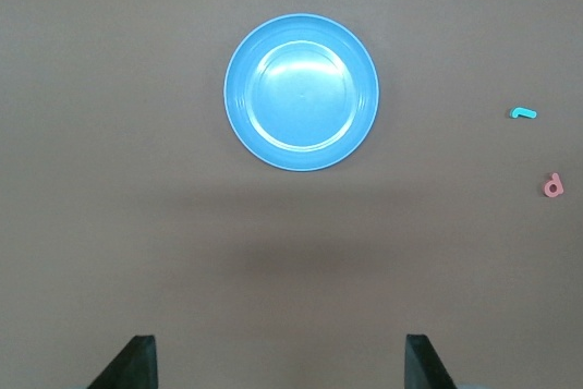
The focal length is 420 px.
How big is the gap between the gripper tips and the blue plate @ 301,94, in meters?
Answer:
It's 0.432 meters.
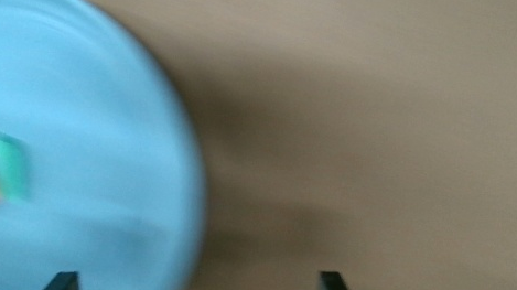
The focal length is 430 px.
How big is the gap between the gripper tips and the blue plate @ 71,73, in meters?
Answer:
It's 0.112 meters.
